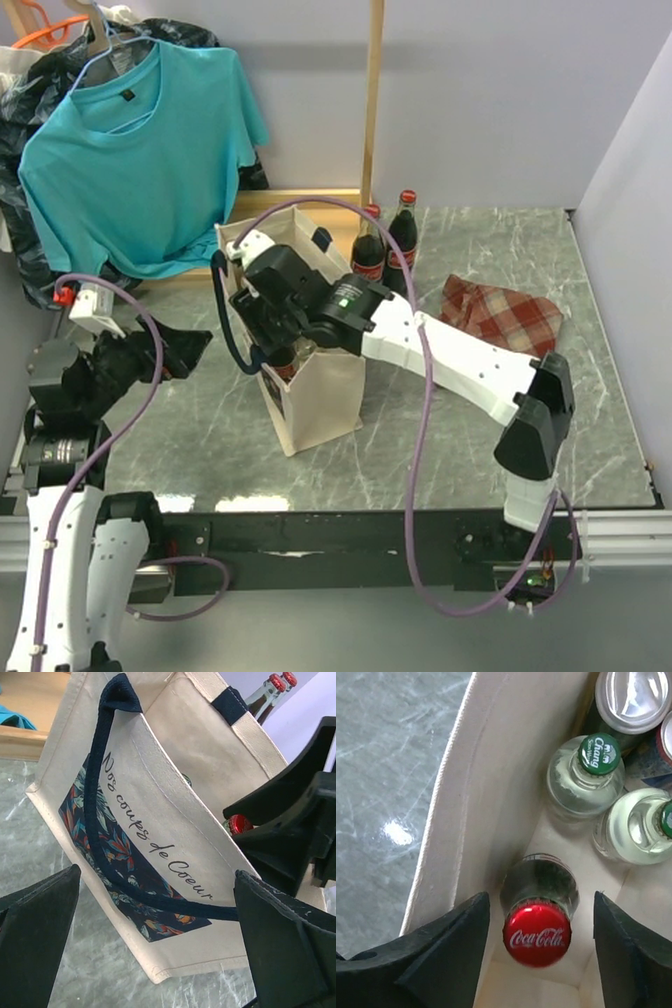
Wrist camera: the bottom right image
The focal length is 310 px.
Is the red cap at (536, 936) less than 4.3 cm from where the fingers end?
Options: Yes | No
Yes
